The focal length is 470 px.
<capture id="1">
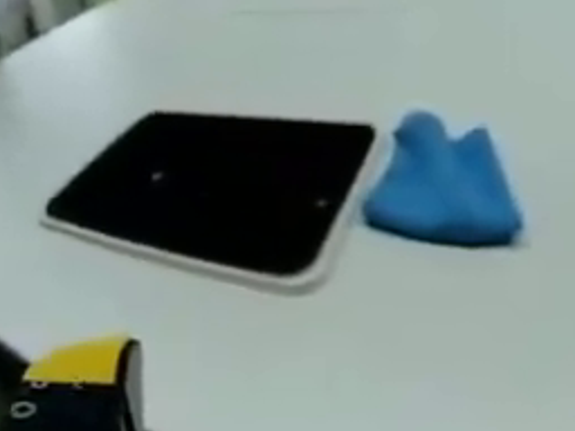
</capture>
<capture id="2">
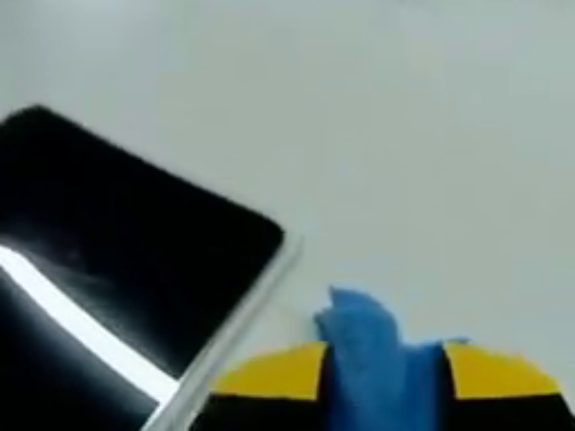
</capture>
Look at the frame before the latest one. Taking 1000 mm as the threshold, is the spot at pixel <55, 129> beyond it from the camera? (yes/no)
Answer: no
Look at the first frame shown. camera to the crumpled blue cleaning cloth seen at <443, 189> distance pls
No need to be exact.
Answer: It's 265 mm away.
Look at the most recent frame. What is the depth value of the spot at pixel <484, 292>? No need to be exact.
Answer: It's roughly 197 mm from the lens.
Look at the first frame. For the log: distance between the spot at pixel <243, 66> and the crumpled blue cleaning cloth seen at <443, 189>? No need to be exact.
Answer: 316 mm
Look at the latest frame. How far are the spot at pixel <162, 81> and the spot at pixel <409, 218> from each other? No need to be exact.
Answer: About 203 mm apart.
